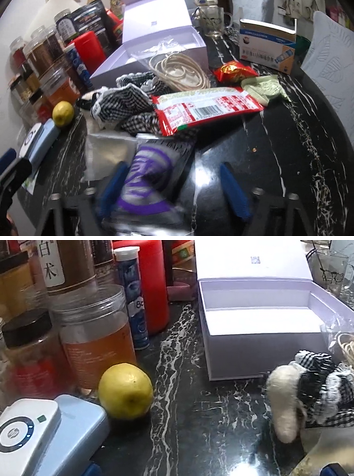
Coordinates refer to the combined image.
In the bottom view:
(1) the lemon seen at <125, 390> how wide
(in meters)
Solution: 0.053 meters
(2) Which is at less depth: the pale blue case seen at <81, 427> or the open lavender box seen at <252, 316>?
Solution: the pale blue case
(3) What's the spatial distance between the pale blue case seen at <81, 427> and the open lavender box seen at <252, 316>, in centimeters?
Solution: 33.9 centimeters
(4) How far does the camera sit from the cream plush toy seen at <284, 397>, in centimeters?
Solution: 19.9 centimeters
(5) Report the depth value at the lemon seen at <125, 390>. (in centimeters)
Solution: 22.7 centimeters
